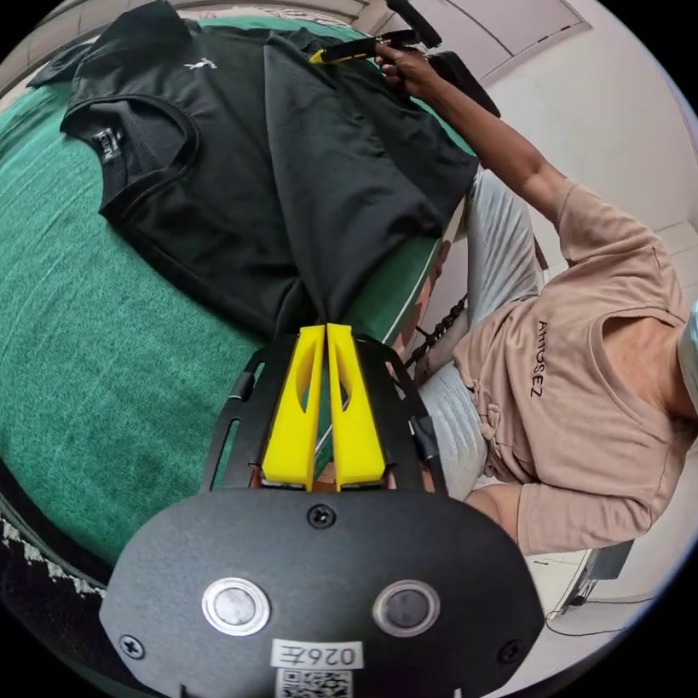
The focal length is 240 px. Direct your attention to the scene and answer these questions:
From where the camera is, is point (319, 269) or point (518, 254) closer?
point (319, 269)

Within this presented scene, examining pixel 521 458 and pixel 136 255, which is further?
pixel 521 458

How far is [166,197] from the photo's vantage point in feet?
0.498

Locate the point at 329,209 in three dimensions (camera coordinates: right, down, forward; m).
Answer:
(-0.022, -0.168, 0.259)

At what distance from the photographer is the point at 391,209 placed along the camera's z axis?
296 millimetres

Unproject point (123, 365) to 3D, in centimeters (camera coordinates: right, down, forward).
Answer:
(-18.9, 1.7, 14.6)

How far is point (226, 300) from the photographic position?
191 mm

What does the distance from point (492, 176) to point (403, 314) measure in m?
0.567

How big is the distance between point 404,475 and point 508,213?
0.738m

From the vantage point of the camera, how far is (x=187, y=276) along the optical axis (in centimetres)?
17.3

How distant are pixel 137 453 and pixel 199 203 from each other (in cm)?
23.8

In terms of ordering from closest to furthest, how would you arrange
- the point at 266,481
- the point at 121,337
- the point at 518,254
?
the point at 266,481, the point at 121,337, the point at 518,254

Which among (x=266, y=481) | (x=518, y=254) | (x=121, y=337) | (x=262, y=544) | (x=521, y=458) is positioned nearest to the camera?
(x=262, y=544)

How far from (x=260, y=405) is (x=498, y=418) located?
0.445 m

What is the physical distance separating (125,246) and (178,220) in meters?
0.059

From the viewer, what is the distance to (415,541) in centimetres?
4.4

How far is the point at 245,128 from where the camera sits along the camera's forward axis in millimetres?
206

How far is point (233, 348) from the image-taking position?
19.9cm

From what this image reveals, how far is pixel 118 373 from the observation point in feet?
0.470

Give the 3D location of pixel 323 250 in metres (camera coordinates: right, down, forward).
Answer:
(-0.028, -0.110, 0.253)

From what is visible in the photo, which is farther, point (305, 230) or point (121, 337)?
point (305, 230)

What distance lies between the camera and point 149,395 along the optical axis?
6.16 inches

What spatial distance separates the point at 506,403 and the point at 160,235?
535 mm
